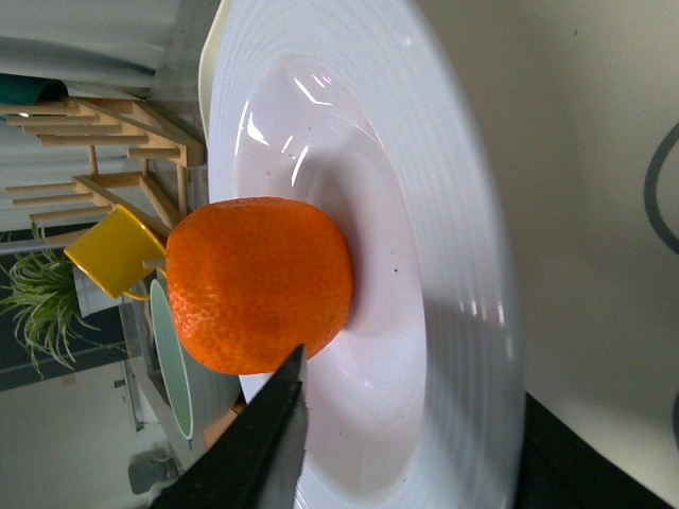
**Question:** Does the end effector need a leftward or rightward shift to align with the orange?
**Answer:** left

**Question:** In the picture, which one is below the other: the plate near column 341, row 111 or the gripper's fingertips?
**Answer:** the gripper's fingertips

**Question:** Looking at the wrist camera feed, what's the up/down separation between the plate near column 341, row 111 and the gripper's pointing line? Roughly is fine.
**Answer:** 0.04 meters up

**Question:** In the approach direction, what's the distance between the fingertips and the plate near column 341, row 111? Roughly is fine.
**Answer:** 0.08 meters

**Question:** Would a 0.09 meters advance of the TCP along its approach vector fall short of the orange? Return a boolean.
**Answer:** false

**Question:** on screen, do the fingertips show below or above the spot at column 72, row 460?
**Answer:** above

